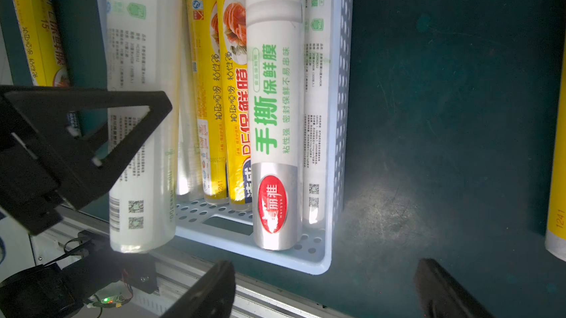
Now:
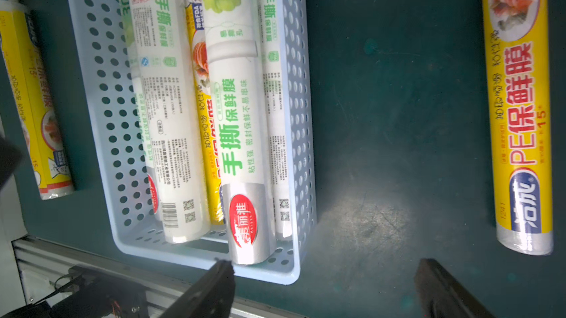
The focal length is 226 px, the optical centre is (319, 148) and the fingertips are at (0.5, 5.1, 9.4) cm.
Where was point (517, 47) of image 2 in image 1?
out of view
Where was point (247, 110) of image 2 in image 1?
[287, 82]
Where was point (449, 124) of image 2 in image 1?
[504, 118]
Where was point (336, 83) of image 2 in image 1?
[380, 63]
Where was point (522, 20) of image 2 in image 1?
out of view
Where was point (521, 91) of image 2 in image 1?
out of view
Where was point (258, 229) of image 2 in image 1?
[287, 214]
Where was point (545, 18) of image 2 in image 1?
out of view
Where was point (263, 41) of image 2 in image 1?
[307, 6]
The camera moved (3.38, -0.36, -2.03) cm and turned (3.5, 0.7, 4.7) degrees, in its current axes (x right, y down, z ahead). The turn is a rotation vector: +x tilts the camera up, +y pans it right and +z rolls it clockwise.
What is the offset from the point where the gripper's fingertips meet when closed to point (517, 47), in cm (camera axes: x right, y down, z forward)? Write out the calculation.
In image 1: out of view, so can't triangulate
Estimated depth ≈ 17.7 cm
Right of the camera ≈ 15.5 cm
Down from the camera ≈ -7.4 cm
Offset = (right, down, depth) - fingertips = (15.5, -7.4, 17.7) - (0.5, 5.1, 9.4) = (15.0, -12.5, 8.3) cm
Between the fingers? no
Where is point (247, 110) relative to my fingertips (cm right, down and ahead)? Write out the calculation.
In image 1: (287, 82)
Lens distortion: small
Without the rotation = (287, 82) rotated by (-3.5, -0.7, -4.7) degrees = (280, 100)
Parallax in x = 280 - 247 = 33 px
Pixels from centre = 280 - 319 = -39 px
Depth = (focal length * move right - pixels from centre * move ahead) / parallax = (226 * 3.38 - (-39) * (-2.03)) / 33 = (763.88 - 79.17) / 33 = 684.71 / 33 = 20.7 cm
Right of the camera ≈ -6.6 cm
Down from the camera ≈ -3.3 cm
Offset = (right, down, depth) - fingertips = (-6.6, -3.3, 20.7) - (0.5, 5.1, 9.4) = (-7.1, -8.4, 11.3) cm
Between the fingers? no
